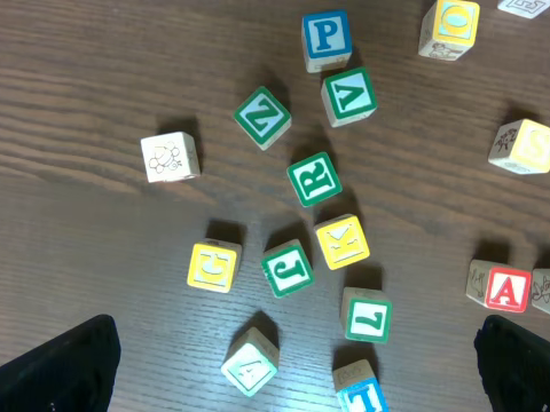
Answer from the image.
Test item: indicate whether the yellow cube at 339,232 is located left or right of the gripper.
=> Right.
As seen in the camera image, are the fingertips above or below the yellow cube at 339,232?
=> Below.
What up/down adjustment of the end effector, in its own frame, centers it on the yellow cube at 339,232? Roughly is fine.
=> Down 6 cm.
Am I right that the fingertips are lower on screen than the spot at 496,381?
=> No.
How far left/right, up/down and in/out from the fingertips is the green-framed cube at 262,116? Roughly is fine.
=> Left 2 cm / up 2 cm / forward 18 cm.
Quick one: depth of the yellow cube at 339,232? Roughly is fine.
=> 26 cm.
